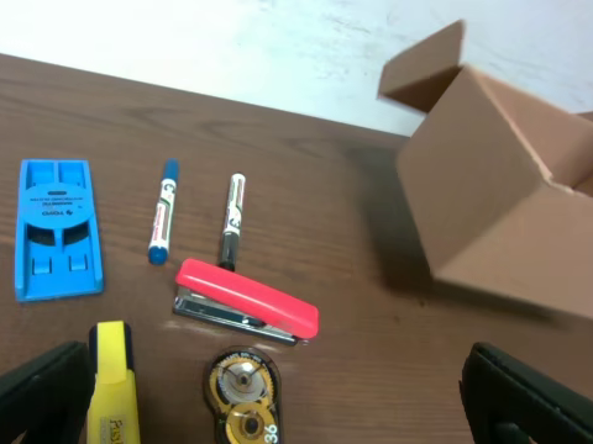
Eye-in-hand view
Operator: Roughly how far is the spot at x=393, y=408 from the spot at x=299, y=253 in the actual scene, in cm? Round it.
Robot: 15 cm
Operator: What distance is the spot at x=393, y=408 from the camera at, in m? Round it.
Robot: 0.28 m
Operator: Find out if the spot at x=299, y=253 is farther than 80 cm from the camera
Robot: No
